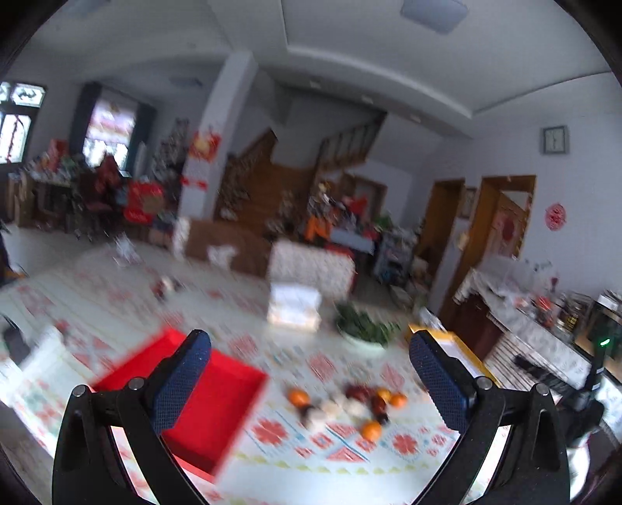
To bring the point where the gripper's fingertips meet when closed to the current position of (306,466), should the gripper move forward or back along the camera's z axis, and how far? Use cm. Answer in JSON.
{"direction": "forward", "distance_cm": 12.7}

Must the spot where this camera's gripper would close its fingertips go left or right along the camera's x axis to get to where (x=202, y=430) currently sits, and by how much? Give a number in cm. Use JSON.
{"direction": "left", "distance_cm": 16.1}

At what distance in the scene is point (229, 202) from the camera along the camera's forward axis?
3.728 meters

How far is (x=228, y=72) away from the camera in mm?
2129

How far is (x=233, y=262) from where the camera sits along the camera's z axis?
109.7 cm

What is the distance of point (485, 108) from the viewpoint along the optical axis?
6.074ft

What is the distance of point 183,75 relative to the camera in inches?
130.94

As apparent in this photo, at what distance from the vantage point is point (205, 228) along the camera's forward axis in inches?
42.24

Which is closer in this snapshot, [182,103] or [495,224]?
[495,224]

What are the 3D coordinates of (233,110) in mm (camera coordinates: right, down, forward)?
(-931, -1824, 2351)

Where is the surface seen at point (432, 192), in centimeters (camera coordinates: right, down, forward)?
(219.4, -125.3, 375.9)

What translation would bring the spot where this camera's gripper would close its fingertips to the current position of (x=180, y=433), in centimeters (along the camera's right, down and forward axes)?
(-18.9, 21.6, 11.2)

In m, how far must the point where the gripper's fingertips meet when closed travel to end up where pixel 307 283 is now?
1.045

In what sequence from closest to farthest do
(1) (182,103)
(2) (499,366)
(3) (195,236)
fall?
(2) (499,366) → (3) (195,236) → (1) (182,103)

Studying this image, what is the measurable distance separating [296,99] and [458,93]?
3.793 meters

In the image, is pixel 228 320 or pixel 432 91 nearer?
pixel 228 320

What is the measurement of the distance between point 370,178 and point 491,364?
4.765 m

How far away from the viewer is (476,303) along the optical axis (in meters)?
1.627

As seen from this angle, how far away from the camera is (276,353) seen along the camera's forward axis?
0.521 meters

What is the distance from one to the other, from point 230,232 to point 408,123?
13.584 feet

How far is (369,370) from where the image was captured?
53.9cm

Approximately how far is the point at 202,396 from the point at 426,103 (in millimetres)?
3587

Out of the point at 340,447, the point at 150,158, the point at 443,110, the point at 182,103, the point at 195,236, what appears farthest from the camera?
the point at 150,158

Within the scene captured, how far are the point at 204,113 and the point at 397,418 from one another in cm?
317.3

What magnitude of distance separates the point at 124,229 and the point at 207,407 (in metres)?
3.576

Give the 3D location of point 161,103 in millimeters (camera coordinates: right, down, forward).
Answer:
(-4443, -4744, 4911)

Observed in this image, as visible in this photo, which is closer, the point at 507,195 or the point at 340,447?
the point at 340,447
